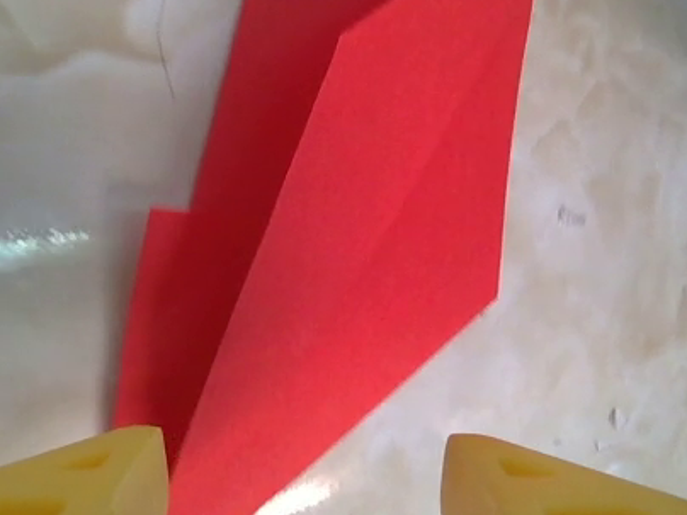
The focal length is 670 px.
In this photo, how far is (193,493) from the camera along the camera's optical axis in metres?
0.140

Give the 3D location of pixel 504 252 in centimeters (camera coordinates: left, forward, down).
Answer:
(-4.7, 19.9, -0.2)

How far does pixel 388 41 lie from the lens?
16.1 centimetres

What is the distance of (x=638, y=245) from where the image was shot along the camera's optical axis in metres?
0.239

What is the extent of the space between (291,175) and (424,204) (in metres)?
0.043

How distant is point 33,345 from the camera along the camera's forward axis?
124 millimetres

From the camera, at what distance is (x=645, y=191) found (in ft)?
0.793

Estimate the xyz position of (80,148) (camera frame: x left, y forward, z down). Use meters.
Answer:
(0.052, 0.128, -0.021)

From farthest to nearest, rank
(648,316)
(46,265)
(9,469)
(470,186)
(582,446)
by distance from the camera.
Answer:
1. (648,316)
2. (582,446)
3. (470,186)
4. (46,265)
5. (9,469)

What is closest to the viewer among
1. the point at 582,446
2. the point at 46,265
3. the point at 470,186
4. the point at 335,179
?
the point at 46,265

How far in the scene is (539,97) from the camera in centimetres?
20.7

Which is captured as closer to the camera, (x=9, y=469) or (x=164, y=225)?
(x=9, y=469)

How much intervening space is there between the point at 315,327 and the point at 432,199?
50 mm

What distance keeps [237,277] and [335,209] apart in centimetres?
2.9

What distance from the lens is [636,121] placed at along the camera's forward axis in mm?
239

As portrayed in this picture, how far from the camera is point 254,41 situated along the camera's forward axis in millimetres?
149

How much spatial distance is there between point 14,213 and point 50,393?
35 mm

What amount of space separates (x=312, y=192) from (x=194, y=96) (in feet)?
0.112

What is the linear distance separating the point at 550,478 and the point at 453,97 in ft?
0.393

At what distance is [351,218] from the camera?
161 millimetres

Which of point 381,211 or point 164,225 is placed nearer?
point 164,225

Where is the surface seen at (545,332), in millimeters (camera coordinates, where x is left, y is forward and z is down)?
(-62, 211, 23)

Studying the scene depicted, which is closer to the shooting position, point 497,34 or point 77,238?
point 77,238
